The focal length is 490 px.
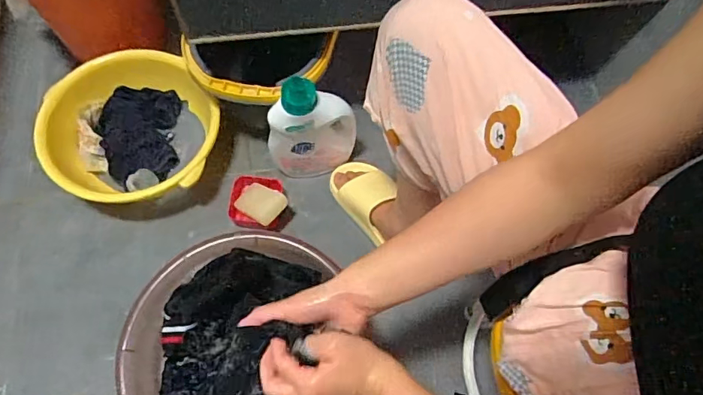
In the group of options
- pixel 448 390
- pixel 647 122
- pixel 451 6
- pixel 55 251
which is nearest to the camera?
pixel 647 122

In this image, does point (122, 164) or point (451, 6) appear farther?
point (122, 164)

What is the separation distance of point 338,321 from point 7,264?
66.6 cm

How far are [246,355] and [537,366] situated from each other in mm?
296

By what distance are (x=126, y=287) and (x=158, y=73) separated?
0.39m

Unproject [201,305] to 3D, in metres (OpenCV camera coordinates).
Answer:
(-0.220, 0.158, 0.718)

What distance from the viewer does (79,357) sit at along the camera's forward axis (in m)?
0.79

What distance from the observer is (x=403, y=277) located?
1.524 ft

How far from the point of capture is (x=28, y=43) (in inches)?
38.06

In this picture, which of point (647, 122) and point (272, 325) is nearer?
point (647, 122)

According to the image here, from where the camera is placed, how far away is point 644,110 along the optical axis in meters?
0.35

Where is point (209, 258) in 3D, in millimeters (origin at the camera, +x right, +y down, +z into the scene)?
(-213, 92, 733)

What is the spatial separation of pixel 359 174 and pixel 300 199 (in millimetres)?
126

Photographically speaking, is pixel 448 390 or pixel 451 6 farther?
pixel 448 390

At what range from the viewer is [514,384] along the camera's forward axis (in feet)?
1.62

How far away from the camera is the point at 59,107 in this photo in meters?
0.85

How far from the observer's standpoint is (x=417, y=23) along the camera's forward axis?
48.1 cm

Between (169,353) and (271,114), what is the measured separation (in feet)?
1.27

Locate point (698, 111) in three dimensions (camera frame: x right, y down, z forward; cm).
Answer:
(23.4, -5.8, 33.0)

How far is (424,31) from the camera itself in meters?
0.48

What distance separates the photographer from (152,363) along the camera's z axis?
2.420ft

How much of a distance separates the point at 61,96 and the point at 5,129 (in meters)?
0.18

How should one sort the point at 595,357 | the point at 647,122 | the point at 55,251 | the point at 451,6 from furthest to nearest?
the point at 55,251
the point at 451,6
the point at 595,357
the point at 647,122
